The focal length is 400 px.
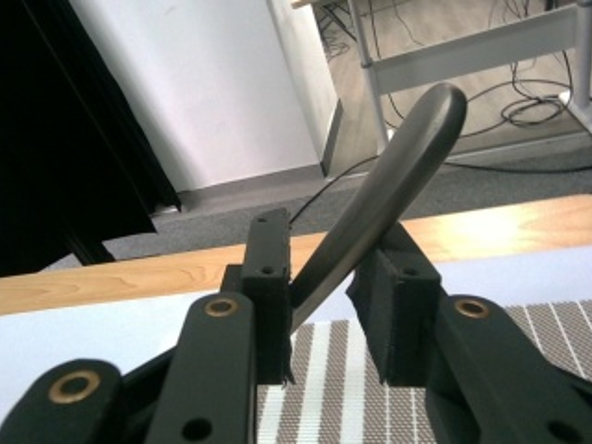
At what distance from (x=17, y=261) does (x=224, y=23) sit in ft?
3.84

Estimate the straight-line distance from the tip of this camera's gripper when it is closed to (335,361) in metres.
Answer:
0.15

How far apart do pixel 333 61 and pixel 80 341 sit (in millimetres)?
3430

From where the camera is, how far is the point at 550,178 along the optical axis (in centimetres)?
132.2

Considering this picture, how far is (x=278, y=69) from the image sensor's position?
157.8 centimetres

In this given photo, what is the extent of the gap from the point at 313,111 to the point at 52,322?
62.80 inches

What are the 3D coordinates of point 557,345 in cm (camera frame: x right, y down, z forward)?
(13.2, 6.2, 20.5)

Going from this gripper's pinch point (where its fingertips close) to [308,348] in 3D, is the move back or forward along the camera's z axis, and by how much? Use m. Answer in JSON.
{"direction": "forward", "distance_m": 0.138}

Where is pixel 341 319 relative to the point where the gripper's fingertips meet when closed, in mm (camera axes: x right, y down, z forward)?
(23, 57, 150)

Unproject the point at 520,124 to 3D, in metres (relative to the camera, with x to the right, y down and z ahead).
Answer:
(0.910, -0.394, 1.637)

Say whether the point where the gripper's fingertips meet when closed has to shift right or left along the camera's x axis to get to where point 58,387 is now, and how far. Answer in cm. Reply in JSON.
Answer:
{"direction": "left", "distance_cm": 3.9}

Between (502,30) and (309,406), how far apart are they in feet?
5.45

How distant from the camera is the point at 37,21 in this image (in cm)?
111.7

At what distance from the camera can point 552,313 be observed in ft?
0.72

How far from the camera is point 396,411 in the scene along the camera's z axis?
202 mm

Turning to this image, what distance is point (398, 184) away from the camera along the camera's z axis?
7.6cm

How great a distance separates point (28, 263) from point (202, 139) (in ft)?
2.82

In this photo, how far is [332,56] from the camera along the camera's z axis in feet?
11.62

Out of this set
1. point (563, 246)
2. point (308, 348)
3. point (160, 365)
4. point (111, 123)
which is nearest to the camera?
point (160, 365)

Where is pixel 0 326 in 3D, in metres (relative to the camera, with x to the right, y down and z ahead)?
(-0.296, 0.105, 0.394)

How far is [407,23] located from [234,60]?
2.44 meters

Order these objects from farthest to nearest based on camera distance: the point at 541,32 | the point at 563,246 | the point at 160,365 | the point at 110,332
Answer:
the point at 541,32, the point at 110,332, the point at 563,246, the point at 160,365

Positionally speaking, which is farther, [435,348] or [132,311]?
[132,311]

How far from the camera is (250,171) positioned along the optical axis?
1.88 metres

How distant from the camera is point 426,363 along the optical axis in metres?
0.08

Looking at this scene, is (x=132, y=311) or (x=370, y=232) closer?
(x=370, y=232)

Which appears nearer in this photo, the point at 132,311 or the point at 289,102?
the point at 132,311
